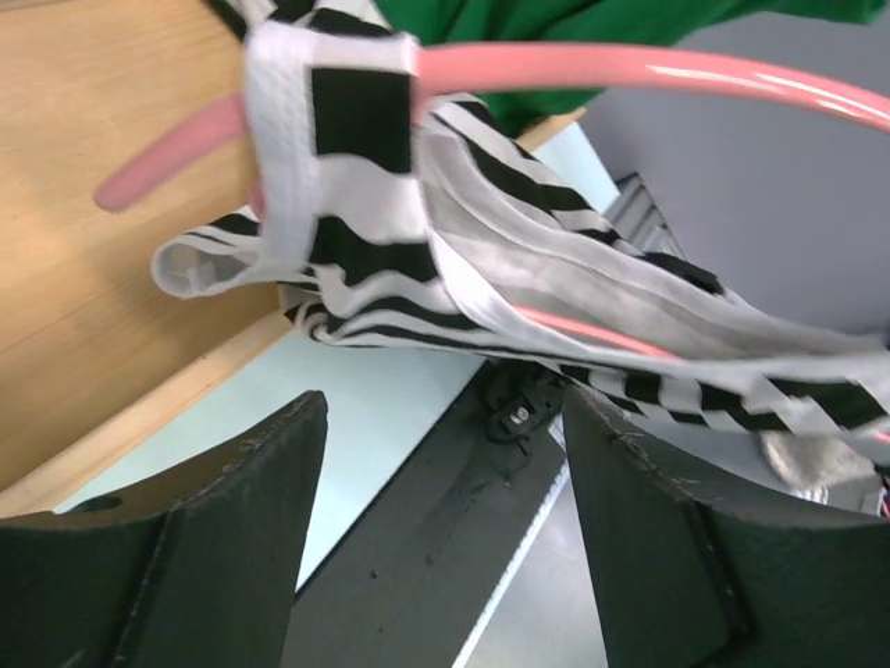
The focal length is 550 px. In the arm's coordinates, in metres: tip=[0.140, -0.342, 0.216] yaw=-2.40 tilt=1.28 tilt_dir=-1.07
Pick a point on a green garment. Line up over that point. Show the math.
Green garment: at (551, 21)
Spot straight below the gripper: (218, 461)
Gap right in the image ≈ 0.170 m
Gap up in the image ≈ 0.331 m
Image right, in the arm's axes = (cos(yaw), sin(yaw)) = (cos(-2.40), sin(-2.40)) = (-0.737, -0.675)
Image up, in the arm's axes = (-sin(yaw), cos(yaw)) = (0.675, -0.737)
Move = gap right · image right + gap up · image up = 0.170 · (-0.737, -0.675) + 0.331 · (0.675, -0.737) = (0.098, -0.359) m
New position = tip + move = (0.140, -0.342) + (0.098, -0.359) = (0.238, -0.701) m
Distance to move = √(0.098² + (-0.359)²) = 0.372 m
Lined up to begin with (within 0.02 m)? 0.372 ≥ 0.02, so no
